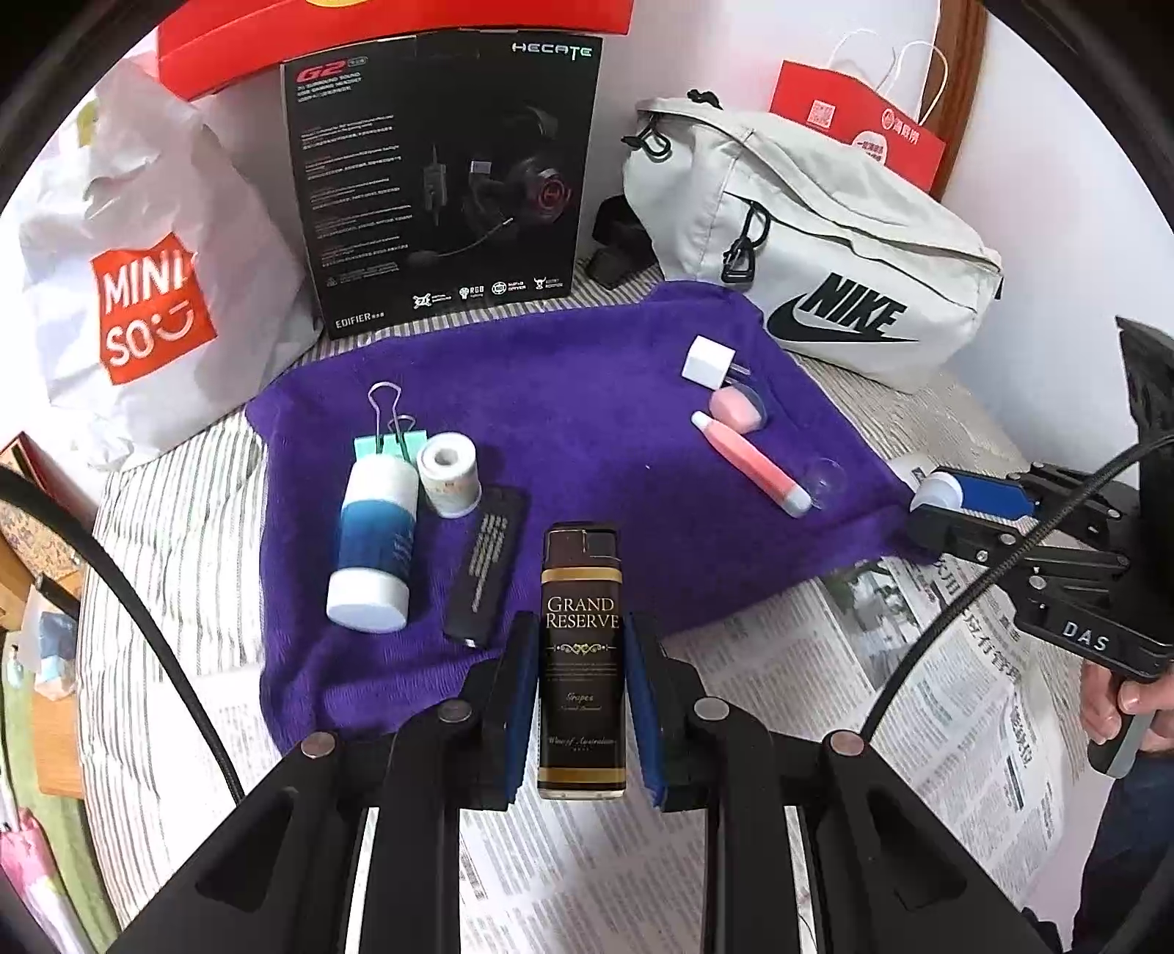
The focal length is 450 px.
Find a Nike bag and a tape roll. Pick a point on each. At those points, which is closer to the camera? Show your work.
Nike bag: at (862, 276), depth ≈ 26.8 cm
Tape roll: at (446, 461), depth ≈ 21.4 cm
Comparison: 21.4 < 26.8
Closer to the camera: tape roll
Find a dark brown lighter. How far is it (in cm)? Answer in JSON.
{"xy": [580, 753], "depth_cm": 10.3}
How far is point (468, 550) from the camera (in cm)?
20.0
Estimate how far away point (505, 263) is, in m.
0.314
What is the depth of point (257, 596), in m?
0.189
